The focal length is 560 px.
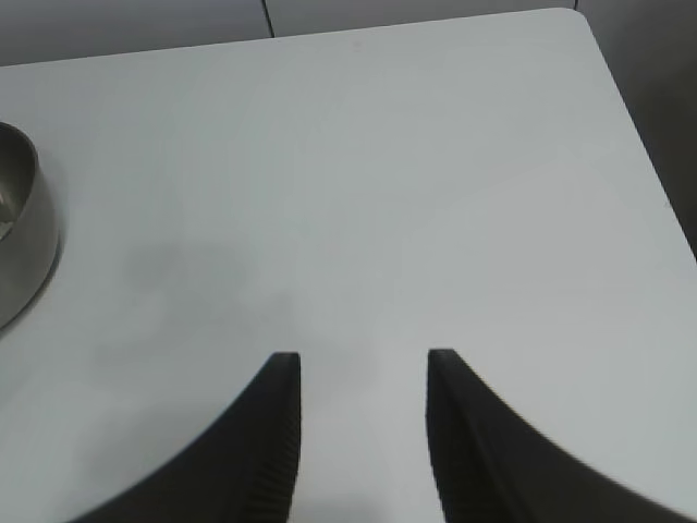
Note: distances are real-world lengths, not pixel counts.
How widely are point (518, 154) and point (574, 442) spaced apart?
226 mm

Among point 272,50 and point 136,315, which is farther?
point 272,50

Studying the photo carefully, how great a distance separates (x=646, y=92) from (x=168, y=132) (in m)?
0.55

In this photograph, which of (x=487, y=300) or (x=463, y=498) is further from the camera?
(x=487, y=300)

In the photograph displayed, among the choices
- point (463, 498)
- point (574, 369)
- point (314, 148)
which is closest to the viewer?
point (463, 498)

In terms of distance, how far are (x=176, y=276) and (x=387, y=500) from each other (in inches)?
7.99

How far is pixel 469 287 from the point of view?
0.36m

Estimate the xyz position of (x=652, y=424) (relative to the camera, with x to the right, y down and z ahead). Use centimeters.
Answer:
(15.9, 9.2, 29.8)

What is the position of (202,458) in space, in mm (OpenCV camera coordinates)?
(-21, 29, 78)

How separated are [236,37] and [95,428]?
441 millimetres

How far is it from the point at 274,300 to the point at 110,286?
116mm

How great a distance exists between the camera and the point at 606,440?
0.29 meters

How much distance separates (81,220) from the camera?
1.397 ft

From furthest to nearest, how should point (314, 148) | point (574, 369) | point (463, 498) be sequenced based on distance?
point (314, 148)
point (574, 369)
point (463, 498)

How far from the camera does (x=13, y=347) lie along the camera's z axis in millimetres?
357

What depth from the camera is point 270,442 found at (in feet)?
0.28

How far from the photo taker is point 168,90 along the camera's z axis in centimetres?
52.7

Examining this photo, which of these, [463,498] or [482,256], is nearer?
[463,498]

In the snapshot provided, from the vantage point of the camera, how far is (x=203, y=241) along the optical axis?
404 millimetres

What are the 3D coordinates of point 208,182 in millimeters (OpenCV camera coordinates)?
(-113, -53, 442)

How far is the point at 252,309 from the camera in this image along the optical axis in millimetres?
363

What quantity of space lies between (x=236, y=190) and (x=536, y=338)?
9.62 inches

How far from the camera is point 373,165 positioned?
1.449 feet
